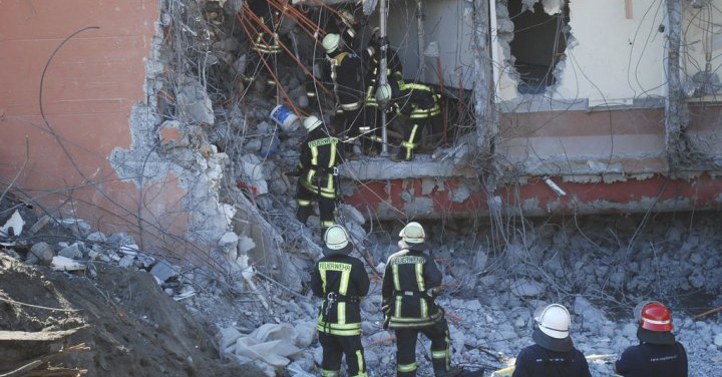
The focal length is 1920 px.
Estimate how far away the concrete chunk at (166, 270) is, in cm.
1596.9
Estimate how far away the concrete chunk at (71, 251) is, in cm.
1485.2
